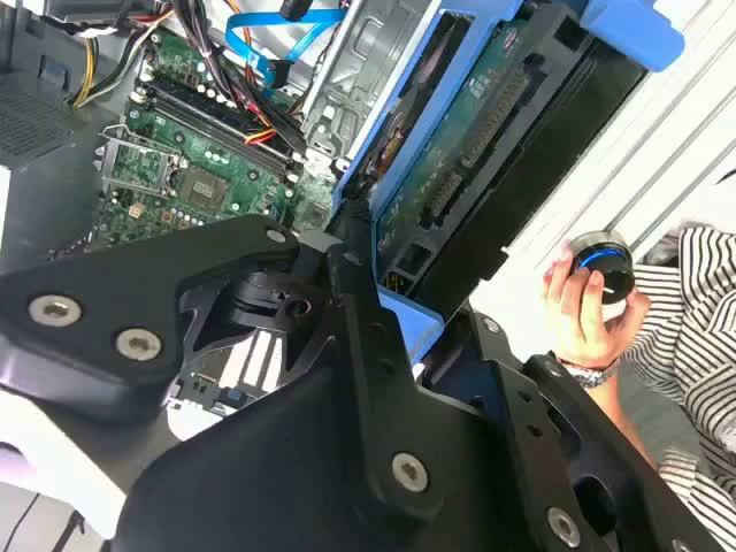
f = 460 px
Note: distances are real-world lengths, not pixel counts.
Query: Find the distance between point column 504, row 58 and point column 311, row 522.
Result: approximately 100 mm
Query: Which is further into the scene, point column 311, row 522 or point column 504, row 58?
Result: point column 504, row 58
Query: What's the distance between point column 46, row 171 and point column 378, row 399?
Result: approximately 381 mm
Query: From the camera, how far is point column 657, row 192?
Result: approximately 463 mm
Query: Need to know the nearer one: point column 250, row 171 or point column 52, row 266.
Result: point column 52, row 266
